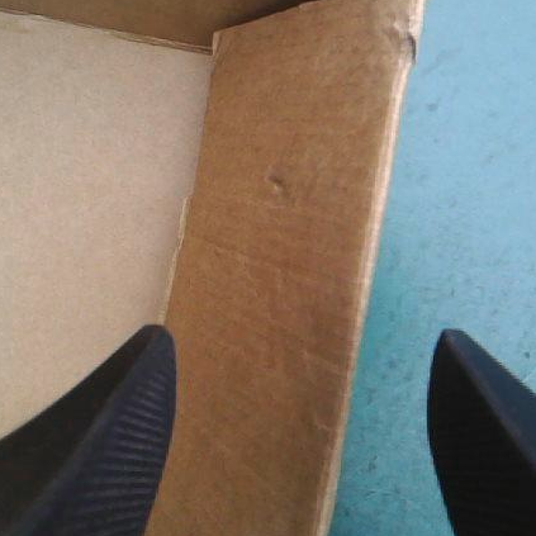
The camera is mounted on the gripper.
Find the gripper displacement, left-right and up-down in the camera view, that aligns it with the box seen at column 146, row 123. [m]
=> 0.062 metres left / 0.015 metres up
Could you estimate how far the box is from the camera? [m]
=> about 0.255 metres
